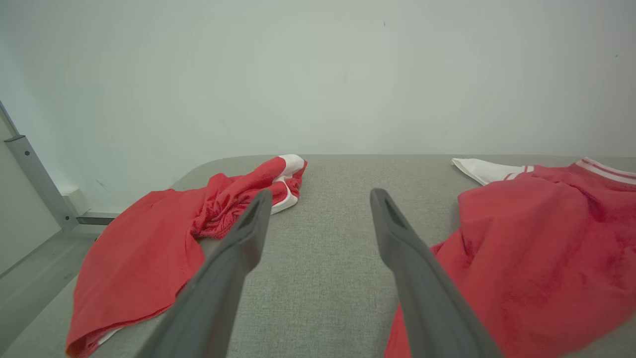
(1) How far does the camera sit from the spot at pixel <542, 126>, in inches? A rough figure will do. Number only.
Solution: 24
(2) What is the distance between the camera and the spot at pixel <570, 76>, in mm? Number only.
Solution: 547
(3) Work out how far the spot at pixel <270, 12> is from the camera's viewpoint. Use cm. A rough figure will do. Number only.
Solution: 52
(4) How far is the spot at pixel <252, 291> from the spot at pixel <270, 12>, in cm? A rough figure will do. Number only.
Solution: 58
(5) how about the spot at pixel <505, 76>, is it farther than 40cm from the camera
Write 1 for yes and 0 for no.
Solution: 1
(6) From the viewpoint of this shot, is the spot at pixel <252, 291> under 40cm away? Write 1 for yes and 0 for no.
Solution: 1
